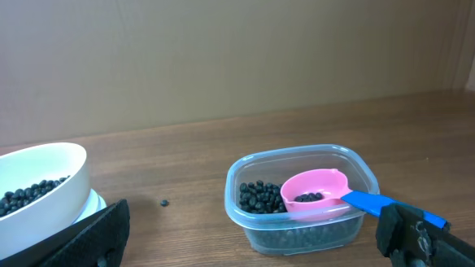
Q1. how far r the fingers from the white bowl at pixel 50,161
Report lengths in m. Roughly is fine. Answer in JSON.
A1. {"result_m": 0.40}

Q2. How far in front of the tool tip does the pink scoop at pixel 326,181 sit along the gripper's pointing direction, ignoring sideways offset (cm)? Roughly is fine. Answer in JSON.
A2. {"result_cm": 19}

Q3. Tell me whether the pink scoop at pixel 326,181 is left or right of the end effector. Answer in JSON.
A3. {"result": "right"}

